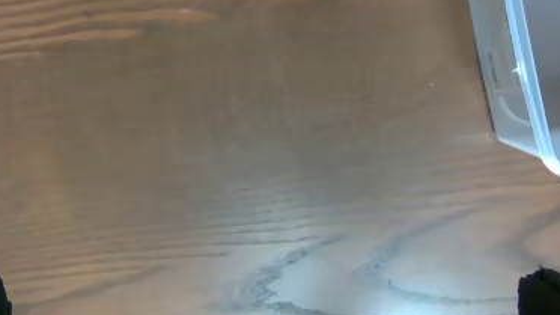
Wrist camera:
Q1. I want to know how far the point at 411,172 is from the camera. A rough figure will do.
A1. Depth: 0.37m.

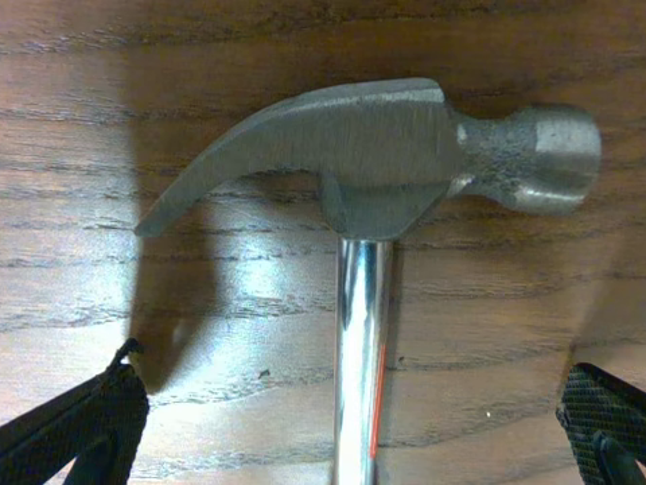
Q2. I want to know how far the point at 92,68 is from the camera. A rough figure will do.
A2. Depth: 0.07m.

